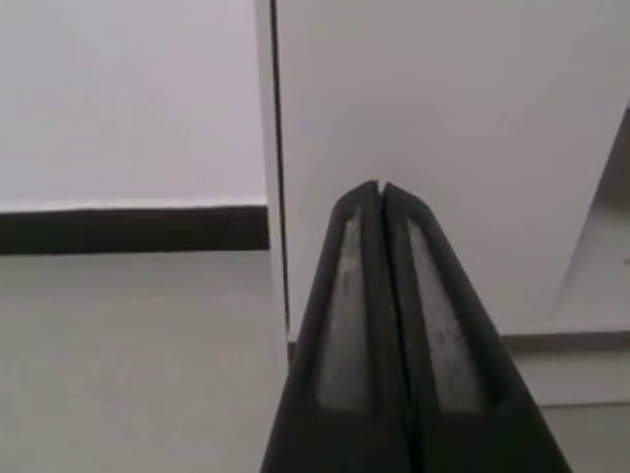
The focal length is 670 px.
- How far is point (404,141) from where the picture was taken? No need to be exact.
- 35 centimetres
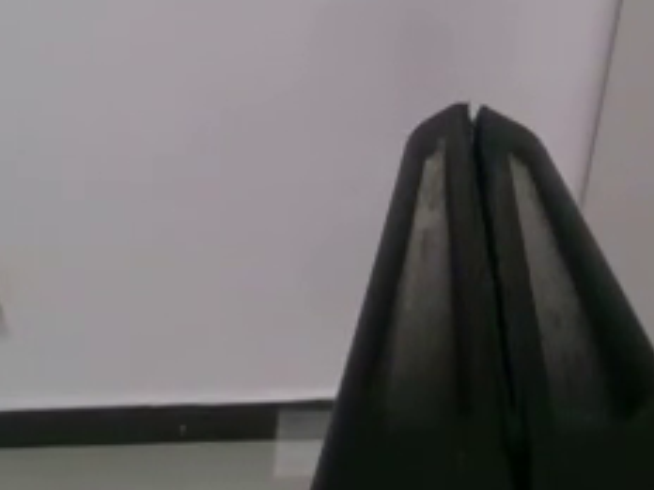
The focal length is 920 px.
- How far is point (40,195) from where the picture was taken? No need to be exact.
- 59 centimetres
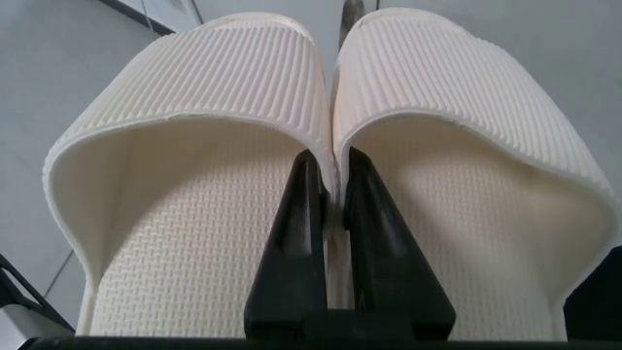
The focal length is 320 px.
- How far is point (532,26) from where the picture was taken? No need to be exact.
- 31 centimetres
